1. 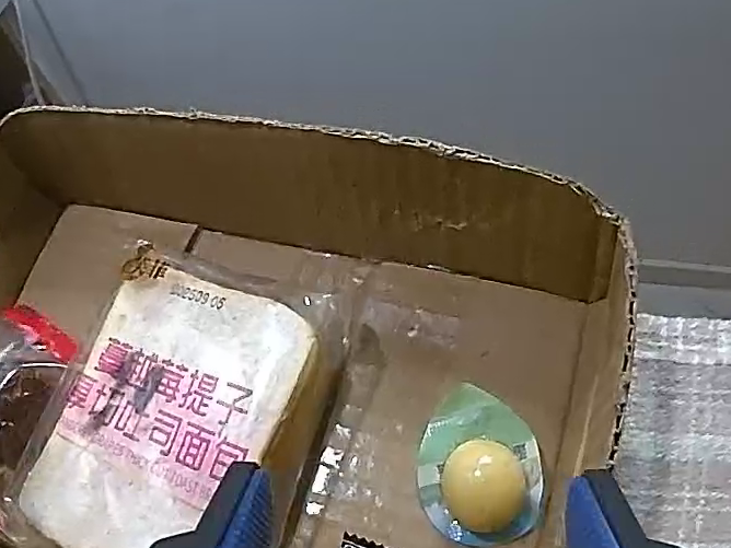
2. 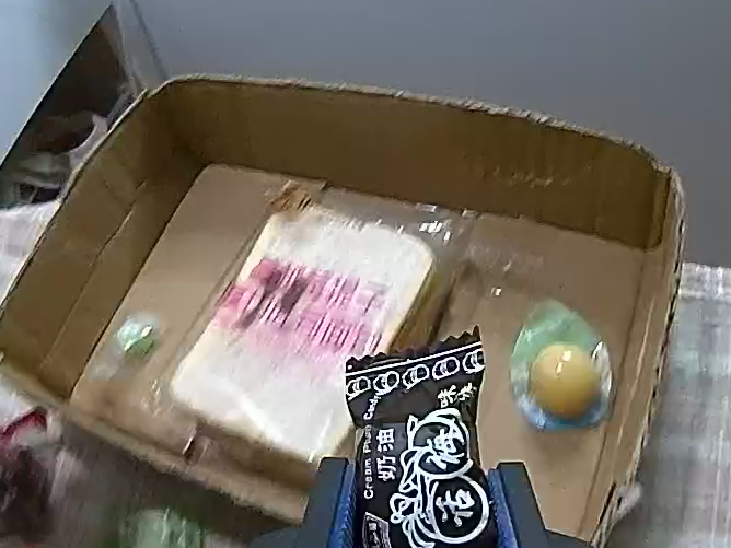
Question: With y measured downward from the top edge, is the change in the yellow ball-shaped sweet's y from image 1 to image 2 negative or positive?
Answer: Negative

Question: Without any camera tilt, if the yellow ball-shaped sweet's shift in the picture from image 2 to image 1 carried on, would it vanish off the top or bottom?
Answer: Bottom

